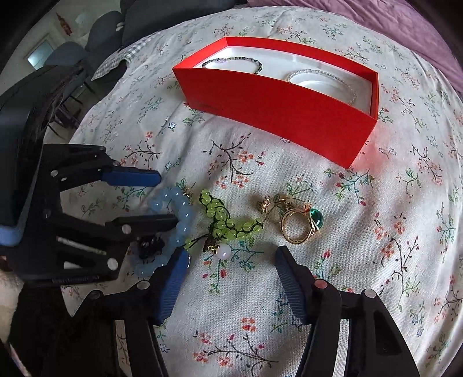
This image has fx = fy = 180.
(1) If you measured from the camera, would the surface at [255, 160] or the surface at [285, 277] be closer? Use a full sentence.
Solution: Comparing the surface at [255, 160] with the surface at [285, 277], the nearer to the camera is the surface at [285, 277].
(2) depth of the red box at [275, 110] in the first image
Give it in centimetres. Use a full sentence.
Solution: From where the picture was taken, the red box at [275, 110] in the first image is about 11.8 centimetres away.
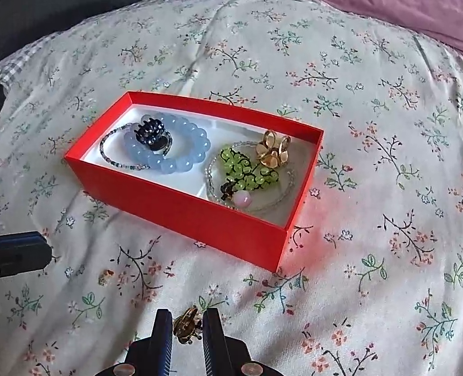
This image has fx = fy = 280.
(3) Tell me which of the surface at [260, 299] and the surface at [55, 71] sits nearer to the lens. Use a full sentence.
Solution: Looking at the surface at [260, 299] and the surface at [55, 71], what sits nearer the lens is the surface at [260, 299].
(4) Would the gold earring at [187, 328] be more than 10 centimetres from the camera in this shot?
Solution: yes
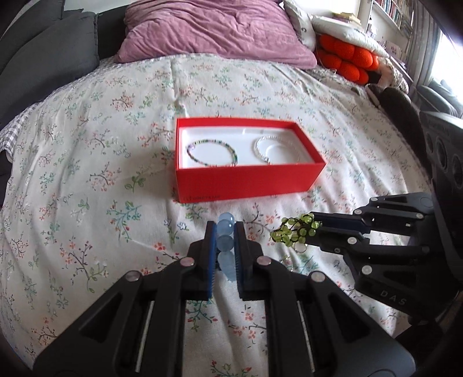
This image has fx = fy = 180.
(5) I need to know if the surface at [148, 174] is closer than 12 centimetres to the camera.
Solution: no
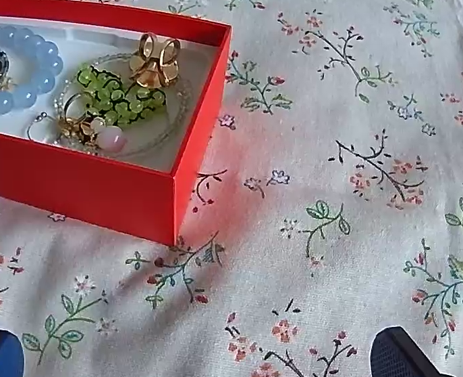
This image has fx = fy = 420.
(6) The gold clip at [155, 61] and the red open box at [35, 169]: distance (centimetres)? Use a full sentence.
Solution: The straight-line distance between the gold clip at [155, 61] and the red open box at [35, 169] is 7.1 centimetres.
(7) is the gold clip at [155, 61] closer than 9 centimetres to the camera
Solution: no
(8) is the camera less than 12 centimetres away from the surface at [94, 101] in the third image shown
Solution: no
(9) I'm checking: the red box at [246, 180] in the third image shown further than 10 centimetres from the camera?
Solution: yes
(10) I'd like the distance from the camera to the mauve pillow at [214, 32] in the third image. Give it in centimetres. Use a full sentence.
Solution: The mauve pillow at [214, 32] in the third image sits 46.8 centimetres from the camera.
